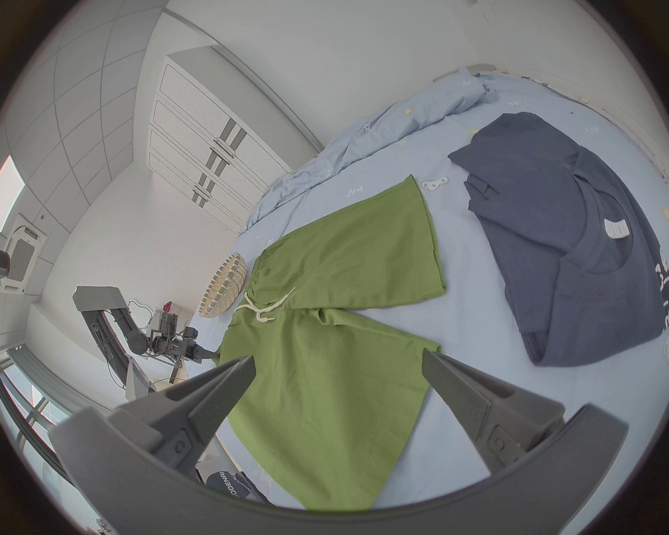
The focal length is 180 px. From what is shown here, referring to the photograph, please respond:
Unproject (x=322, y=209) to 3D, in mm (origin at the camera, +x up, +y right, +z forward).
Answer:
(180, -33, 535)

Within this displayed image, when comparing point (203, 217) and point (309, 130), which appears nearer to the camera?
point (309, 130)

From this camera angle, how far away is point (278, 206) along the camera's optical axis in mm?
941

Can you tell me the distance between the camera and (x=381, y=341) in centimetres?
19.0

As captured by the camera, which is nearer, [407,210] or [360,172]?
[407,210]

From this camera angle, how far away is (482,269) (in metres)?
0.17

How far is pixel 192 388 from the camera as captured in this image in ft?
0.16

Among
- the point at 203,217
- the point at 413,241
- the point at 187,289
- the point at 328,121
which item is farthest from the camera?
the point at 187,289

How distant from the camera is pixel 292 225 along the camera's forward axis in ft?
2.02

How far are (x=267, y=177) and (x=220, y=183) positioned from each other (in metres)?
0.61

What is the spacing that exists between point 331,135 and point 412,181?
61.17 inches

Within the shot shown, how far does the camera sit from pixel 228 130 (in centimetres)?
107.0

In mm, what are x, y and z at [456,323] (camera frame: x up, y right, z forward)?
(-57, 127, 159)

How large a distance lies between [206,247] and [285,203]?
86.97 inches

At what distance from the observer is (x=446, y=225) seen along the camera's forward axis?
0.753 feet

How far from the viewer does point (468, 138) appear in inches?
11.30

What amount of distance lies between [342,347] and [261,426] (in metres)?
0.18

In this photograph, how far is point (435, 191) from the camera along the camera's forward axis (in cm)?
27.8

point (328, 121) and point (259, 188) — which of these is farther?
point (259, 188)

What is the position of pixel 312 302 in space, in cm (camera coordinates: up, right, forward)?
(-5.3, -3.3, 27.5)

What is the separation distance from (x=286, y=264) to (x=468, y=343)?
1.285ft

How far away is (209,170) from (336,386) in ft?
6.83

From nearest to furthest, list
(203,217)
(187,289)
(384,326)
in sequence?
(384,326) < (203,217) < (187,289)
